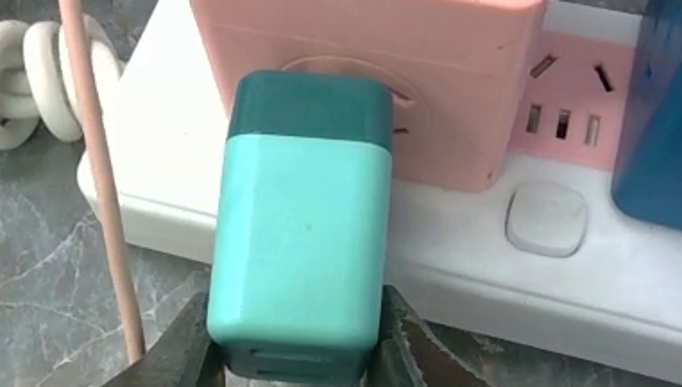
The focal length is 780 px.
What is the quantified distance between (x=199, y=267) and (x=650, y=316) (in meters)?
0.103

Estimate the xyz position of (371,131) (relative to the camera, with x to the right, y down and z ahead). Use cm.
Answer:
(0.5, -1.0, 12.3)

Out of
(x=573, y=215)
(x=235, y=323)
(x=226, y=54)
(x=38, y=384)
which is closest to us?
(x=235, y=323)

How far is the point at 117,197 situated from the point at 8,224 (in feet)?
0.175

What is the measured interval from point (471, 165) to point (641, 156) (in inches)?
1.20

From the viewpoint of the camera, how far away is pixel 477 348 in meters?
0.175

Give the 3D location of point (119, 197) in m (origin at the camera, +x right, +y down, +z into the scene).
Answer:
(-0.050, 0.001, 0.171)

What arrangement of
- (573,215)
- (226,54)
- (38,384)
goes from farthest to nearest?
(38,384) > (573,215) > (226,54)

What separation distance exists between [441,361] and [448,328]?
0.076 m

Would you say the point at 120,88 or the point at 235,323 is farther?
the point at 120,88

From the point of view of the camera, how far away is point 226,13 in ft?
0.412

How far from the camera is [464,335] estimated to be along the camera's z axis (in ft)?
0.585

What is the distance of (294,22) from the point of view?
0.124m

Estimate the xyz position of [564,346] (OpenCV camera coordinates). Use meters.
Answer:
(0.047, 0.032, 0.163)

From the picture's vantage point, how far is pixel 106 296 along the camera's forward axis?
0.188m

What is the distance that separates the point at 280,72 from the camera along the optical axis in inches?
4.97

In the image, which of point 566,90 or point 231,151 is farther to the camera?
point 566,90

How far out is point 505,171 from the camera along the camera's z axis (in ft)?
0.539

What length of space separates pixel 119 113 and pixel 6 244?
0.050 metres

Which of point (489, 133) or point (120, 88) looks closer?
point (489, 133)

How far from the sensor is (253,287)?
4.43 inches

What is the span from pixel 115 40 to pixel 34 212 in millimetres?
58

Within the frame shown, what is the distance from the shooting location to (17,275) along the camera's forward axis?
19.2cm
